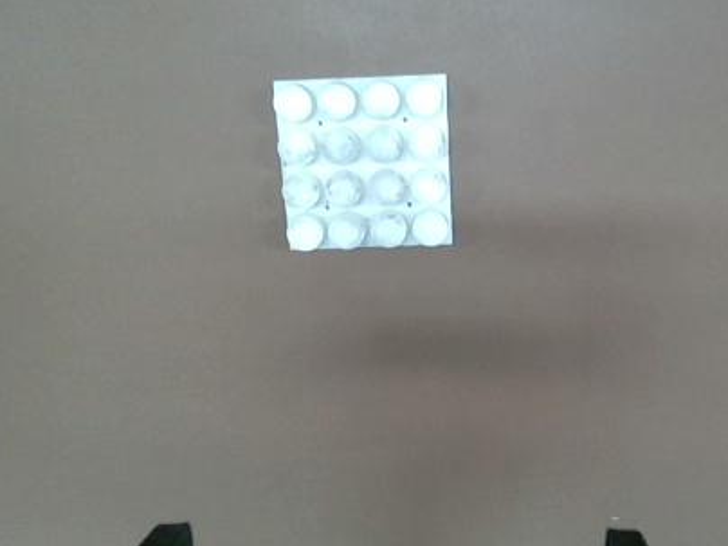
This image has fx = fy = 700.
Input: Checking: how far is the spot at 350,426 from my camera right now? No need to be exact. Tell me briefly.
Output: It's roughly 60 cm from the lens.
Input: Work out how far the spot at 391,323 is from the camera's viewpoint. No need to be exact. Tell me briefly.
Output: 57 cm.
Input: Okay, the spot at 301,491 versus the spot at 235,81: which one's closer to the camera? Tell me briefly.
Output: The spot at 235,81 sits closer.
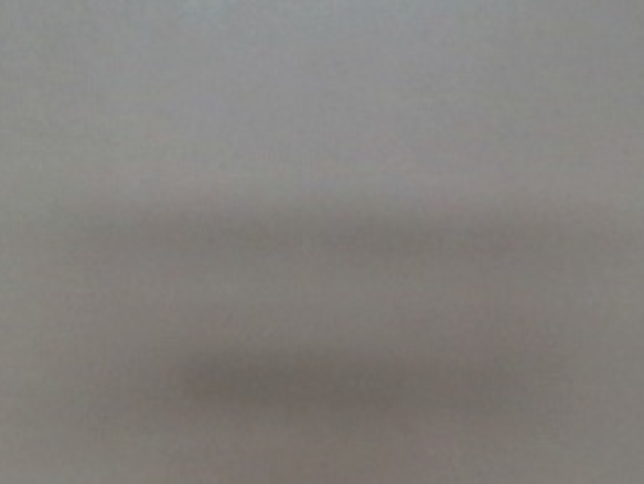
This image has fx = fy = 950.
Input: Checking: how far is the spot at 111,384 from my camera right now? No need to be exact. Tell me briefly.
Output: It's roughly 61 cm from the lens.
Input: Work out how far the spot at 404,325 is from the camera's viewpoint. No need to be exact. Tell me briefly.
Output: 61 cm.
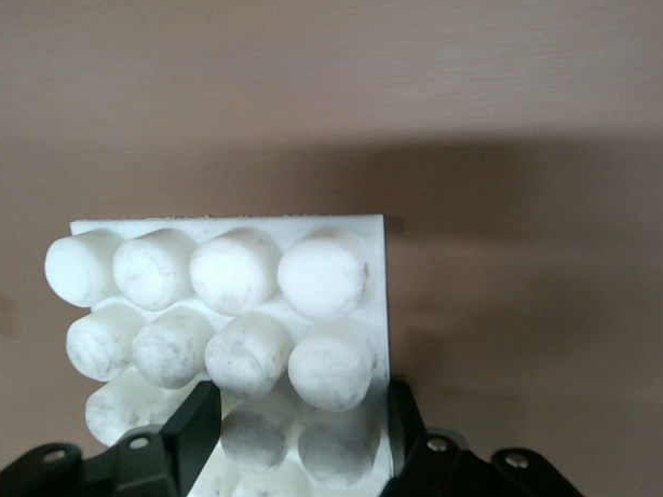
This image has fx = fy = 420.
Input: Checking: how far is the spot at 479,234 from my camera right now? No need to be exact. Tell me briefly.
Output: It's roughly 13 cm from the lens.
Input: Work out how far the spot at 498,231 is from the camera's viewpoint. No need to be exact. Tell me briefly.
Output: 13 cm.
